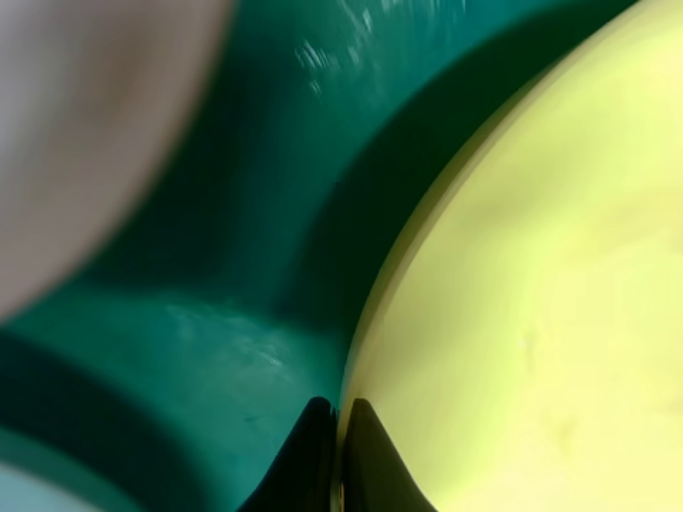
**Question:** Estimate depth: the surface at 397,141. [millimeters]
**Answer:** 93 millimeters

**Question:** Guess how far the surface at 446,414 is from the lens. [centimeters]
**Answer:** 10.4 centimeters

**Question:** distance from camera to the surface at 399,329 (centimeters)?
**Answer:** 9.5 centimeters

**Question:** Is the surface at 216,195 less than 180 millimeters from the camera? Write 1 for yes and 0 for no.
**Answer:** 1

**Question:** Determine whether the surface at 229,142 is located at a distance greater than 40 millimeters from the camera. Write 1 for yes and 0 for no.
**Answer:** 1

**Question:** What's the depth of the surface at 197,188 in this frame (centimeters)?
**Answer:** 9.3 centimeters

